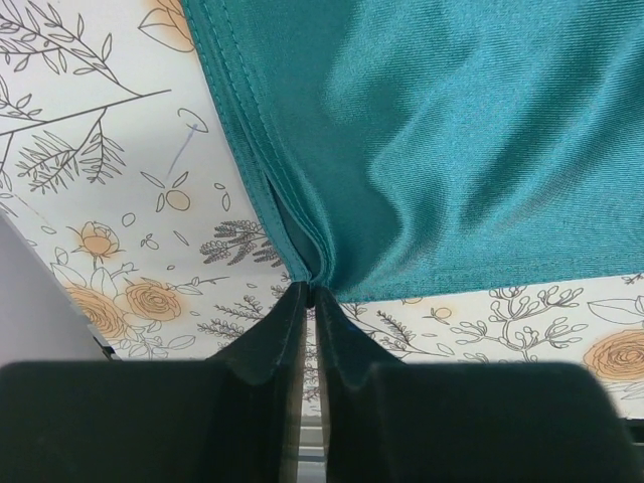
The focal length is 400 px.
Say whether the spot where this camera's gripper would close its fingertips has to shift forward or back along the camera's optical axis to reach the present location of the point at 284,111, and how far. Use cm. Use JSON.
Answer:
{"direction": "back", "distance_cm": 2.7}

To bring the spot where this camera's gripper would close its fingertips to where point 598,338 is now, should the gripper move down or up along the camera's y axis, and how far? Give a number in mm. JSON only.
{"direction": "down", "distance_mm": 23}

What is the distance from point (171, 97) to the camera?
123 millimetres

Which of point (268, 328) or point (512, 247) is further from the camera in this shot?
point (512, 247)

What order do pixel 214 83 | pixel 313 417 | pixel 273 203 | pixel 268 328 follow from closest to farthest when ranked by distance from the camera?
pixel 268 328
pixel 214 83
pixel 273 203
pixel 313 417

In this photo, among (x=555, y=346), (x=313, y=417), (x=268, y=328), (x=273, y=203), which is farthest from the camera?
(x=313, y=417)

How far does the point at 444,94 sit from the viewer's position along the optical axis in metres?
0.111

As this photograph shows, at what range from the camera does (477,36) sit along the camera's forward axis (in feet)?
0.334

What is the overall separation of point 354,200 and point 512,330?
0.098m

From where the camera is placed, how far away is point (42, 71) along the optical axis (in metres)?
0.123

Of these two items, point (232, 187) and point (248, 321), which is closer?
point (232, 187)

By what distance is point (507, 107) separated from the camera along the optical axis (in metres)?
0.113

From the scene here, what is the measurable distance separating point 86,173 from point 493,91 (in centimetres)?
14.1

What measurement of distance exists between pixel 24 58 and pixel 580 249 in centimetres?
19.4

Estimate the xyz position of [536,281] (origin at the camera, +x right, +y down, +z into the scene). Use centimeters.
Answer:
(8.6, 1.4, 15.0)

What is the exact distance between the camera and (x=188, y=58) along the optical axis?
0.115 metres

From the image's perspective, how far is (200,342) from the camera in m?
0.204

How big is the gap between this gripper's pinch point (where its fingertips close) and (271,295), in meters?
0.032

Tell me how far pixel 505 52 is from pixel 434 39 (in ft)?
0.065

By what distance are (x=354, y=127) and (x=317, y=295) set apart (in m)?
0.054

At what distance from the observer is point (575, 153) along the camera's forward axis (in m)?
0.118

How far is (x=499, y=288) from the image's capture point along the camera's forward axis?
156mm

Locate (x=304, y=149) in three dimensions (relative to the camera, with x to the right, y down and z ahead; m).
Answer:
(-0.003, -0.031, 0.129)

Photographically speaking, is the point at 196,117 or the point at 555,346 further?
the point at 555,346

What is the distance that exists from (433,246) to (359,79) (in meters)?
0.064

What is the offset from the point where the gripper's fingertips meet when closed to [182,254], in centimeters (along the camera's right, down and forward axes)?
(-5.4, -1.4, 1.6)

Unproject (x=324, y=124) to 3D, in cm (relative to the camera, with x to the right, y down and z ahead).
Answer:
(0.3, -3.8, 12.3)
